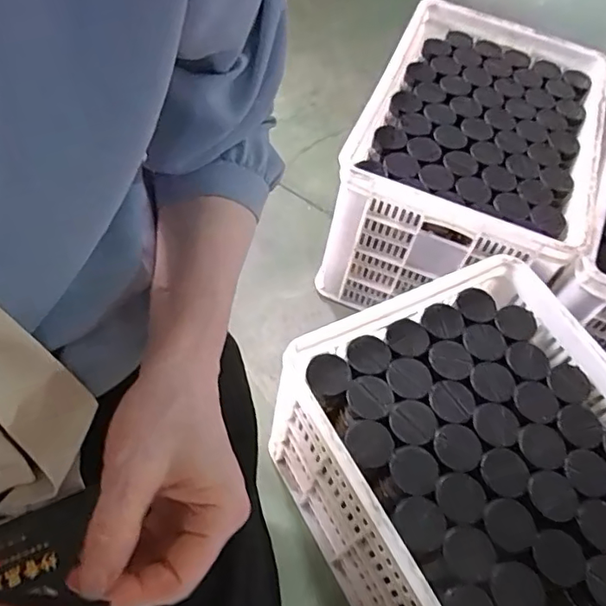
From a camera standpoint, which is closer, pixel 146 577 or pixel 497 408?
pixel 146 577

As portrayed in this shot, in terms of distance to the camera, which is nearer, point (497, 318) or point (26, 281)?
point (26, 281)

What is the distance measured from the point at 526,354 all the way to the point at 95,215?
2.224 ft

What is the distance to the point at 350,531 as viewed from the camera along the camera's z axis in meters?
0.697

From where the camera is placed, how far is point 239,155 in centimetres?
39.0

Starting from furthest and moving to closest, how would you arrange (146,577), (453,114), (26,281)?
(453,114) → (26,281) → (146,577)

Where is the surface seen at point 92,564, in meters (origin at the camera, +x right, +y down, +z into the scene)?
(-0.097, 0.120, 0.240)

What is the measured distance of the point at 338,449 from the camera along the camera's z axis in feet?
2.083

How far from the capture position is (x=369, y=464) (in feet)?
2.211

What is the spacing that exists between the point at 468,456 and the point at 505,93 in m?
0.789

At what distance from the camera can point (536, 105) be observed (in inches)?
44.27

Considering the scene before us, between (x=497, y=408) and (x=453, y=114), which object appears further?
(x=453, y=114)

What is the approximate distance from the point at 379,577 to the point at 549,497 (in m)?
0.237

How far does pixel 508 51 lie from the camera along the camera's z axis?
1200mm

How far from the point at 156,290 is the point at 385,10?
1812 millimetres

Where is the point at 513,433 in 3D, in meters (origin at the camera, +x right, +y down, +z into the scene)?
(0.281, 0.175, 0.706)

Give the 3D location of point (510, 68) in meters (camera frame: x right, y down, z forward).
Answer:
(0.439, -0.492, 1.169)

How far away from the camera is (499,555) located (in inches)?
24.27

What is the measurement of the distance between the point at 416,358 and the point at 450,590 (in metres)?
0.298

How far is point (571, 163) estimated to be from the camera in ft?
3.358

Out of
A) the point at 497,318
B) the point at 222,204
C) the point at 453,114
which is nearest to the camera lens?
the point at 222,204

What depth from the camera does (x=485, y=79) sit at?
3.751 ft

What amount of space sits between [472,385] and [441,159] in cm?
45.4
